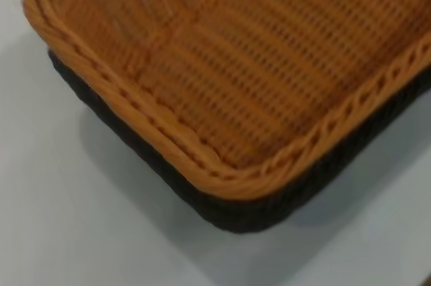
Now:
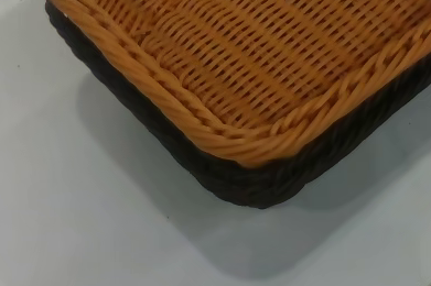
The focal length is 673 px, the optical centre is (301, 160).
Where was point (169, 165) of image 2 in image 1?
[168, 189]
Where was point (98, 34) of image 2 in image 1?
[101, 86]
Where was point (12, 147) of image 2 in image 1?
[22, 179]
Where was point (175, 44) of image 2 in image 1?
[170, 79]
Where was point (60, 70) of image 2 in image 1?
[61, 103]
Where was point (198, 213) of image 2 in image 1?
[198, 234]
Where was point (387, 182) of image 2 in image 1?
[371, 195]
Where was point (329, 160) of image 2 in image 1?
[315, 186]
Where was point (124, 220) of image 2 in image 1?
[129, 243]
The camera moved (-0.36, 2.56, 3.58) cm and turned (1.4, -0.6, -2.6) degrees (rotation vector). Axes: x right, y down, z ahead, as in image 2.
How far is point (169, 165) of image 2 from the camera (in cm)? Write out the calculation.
Match in image 1: (168, 189)
Lens distortion: small
Without the rotation = (168, 189) rotated by (-1.4, 0.6, 2.6) degrees = (174, 200)
Parallax in y = 200 - 165 = 35 px
Pixels from centre = 200 - 160 = 40 px
Depth = (focal length · move down - pixels from centre · move ahead) / parallax = (673 · 2.56 - 40 · 3.58) / 35 = (1722.88 - 143.2) / 35 = 1579.68 / 35 = 45.1 cm
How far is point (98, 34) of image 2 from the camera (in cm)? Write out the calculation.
Match in image 1: (101, 86)
Lens distortion: small
Without the rotation = (101, 86) rotated by (-1.4, 0.6, 2.6) degrees = (112, 94)
Parallax in y = 94 - 34 = 60 px
Pixels from centre = 94 - 160 = -66 px
Depth = (focal length · move down - pixels from centre · move ahead) / parallax = (673 · 2.56 - (-66) · 3.58) / 60 = (1722.88 - (-236.28)) / 60 = 1959.16 / 60 = 32.7 cm
